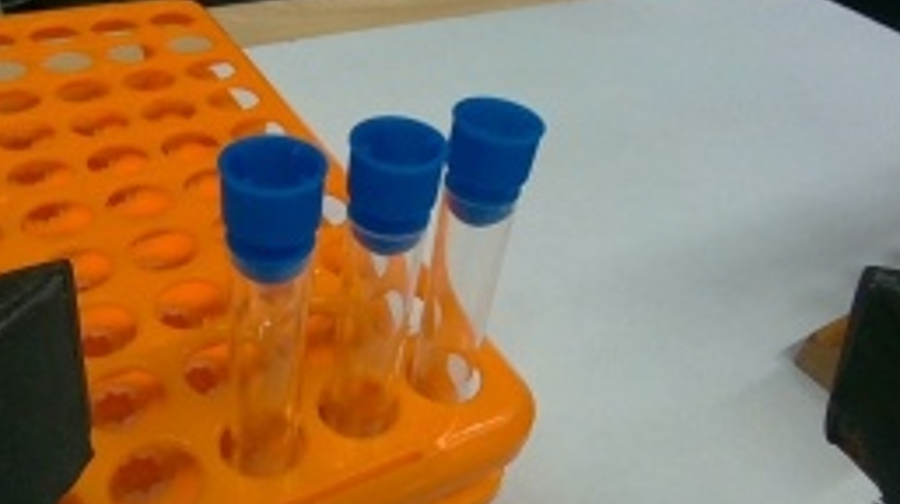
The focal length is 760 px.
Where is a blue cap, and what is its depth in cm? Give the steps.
Location: (274, 166)
Edge pixels: (271, 138), (271, 281)
Size in pixels = 281 − 138 = 143 px
Actual size ≈ 2.2 cm
Distance from the camera = focal length × actual size / size in pixels = 760 × 2.2 / 143 = 11.7 cm
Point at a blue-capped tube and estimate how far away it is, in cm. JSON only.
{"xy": [495, 127], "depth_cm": 13.3}
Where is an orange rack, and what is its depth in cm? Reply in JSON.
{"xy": [57, 117], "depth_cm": 24.3}
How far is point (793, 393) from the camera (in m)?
0.252
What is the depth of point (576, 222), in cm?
31.2
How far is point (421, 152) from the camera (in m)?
0.126
